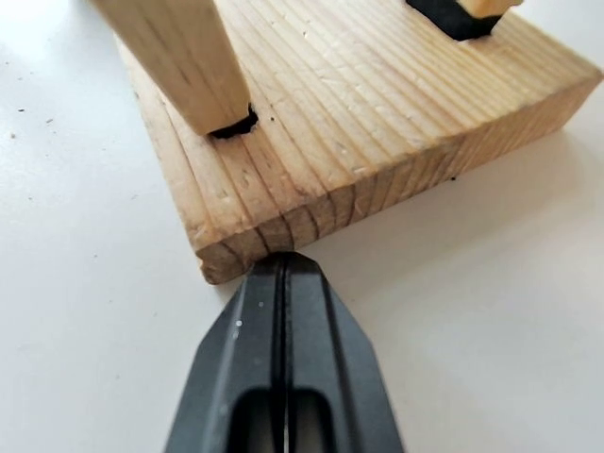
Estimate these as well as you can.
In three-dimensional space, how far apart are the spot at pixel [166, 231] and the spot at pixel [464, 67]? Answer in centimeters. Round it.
The spot at pixel [464, 67] lies at a distance from the spot at pixel [166, 231] of about 13 centimeters.
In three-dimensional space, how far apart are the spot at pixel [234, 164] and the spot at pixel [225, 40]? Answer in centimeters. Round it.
The spot at pixel [225, 40] lies at a distance from the spot at pixel [234, 164] of about 3 centimeters.
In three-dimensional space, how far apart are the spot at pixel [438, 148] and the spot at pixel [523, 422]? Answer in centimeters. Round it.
The spot at pixel [523, 422] lies at a distance from the spot at pixel [438, 148] of about 8 centimeters.
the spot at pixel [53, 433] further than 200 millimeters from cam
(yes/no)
no
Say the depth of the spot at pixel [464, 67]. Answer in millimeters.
The spot at pixel [464, 67] sits 106 millimeters from the camera.
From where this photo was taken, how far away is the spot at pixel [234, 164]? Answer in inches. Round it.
Relative to the camera, the spot at pixel [234, 164] sits at a depth of 3 inches.
